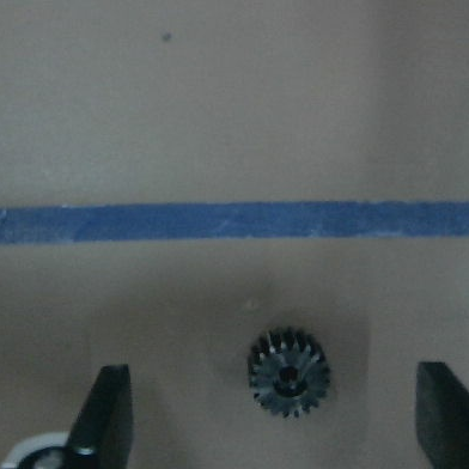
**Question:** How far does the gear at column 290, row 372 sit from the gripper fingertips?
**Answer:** The Euclidean distance from the gripper fingertips to the gear at column 290, row 372 is 0.4 inches.

